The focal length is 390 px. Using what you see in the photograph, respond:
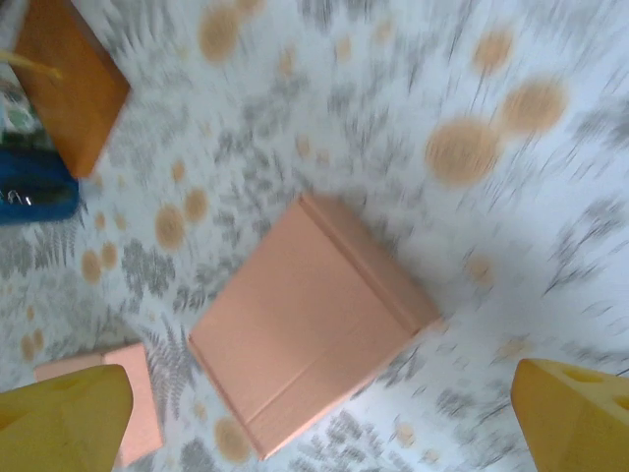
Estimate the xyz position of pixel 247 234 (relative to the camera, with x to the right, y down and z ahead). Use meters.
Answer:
(-0.055, -0.001, 0.304)

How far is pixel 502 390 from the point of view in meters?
0.21

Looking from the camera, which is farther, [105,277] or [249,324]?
[105,277]

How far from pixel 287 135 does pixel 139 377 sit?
278 mm

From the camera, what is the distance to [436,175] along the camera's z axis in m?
0.22

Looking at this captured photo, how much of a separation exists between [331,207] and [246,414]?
150mm

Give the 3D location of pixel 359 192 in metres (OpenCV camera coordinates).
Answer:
(0.027, -0.028, 0.250)

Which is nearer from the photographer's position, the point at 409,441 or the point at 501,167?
the point at 501,167

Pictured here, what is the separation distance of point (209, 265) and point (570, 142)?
0.27 meters

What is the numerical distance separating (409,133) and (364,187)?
1.70 inches

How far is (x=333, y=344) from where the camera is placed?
0.715 ft

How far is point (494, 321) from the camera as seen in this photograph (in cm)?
21.1

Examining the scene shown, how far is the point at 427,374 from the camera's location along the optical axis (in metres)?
0.23

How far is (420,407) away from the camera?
23.6cm

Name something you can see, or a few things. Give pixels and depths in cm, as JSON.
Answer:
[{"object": "orange stand", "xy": [74, 88], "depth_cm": 39.6}]

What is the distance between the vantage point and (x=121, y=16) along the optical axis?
376 mm

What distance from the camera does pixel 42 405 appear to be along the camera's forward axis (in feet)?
0.23

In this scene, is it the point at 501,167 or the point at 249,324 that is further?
the point at 249,324
